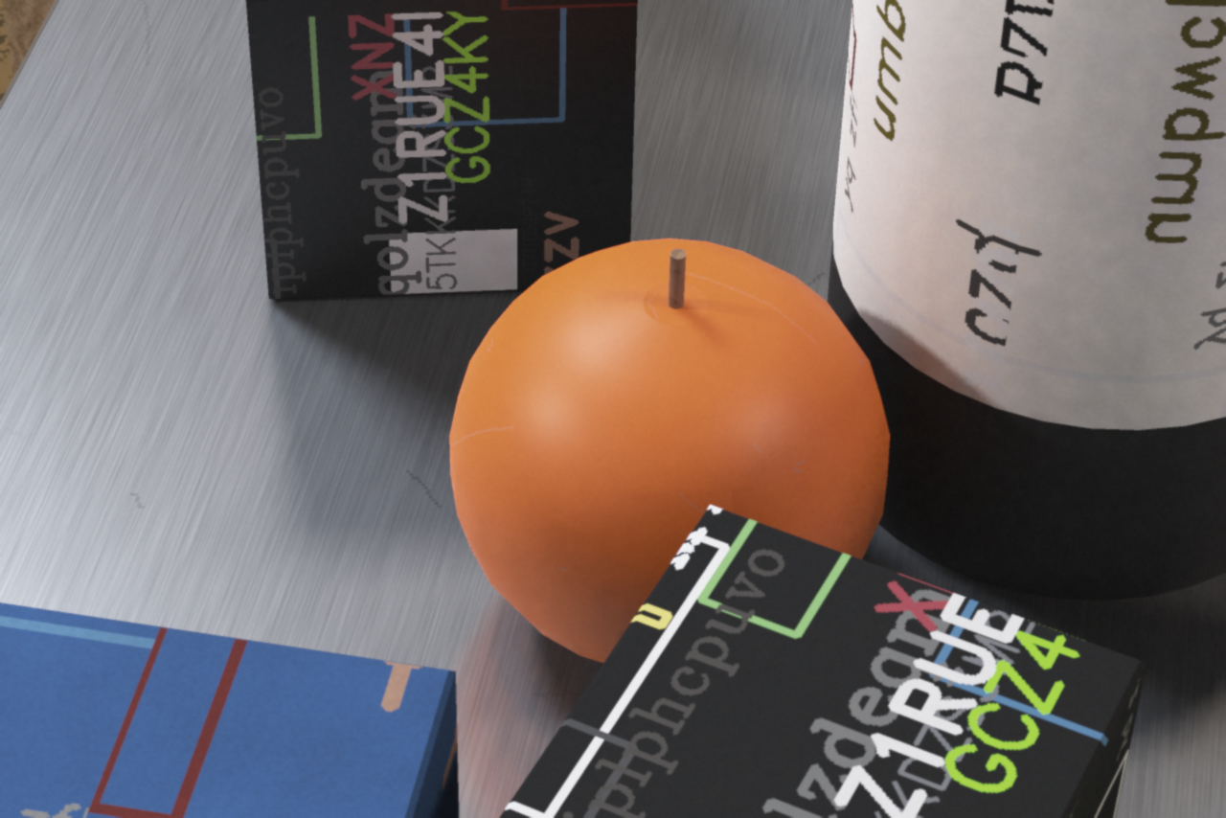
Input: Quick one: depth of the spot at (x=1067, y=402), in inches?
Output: about 20 in
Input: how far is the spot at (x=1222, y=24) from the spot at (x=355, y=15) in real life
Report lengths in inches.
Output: about 6 in
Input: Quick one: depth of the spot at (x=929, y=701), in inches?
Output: about 16 in
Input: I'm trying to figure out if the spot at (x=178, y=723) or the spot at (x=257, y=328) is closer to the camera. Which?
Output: the spot at (x=178, y=723)
